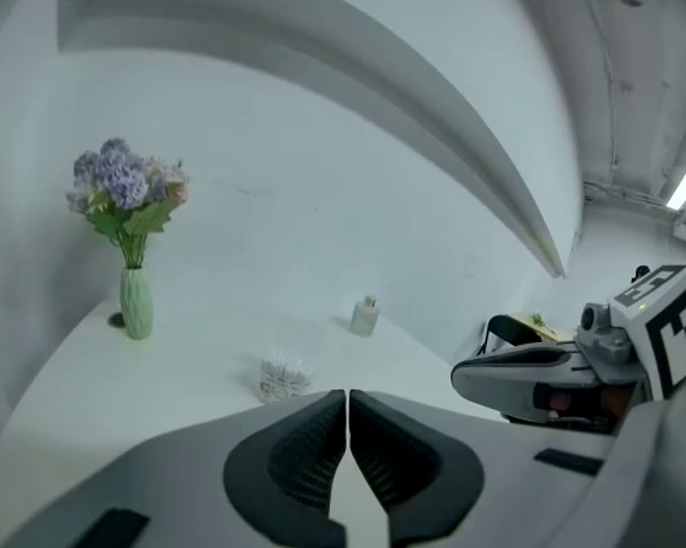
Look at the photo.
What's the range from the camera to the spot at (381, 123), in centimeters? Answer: 53.8 cm
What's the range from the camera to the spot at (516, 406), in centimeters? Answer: 9.8 cm
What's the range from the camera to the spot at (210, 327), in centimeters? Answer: 38.6 cm
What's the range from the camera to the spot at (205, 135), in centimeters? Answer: 35.9 cm
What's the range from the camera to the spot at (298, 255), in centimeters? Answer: 54.1 cm
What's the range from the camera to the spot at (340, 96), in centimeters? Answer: 46.3 cm
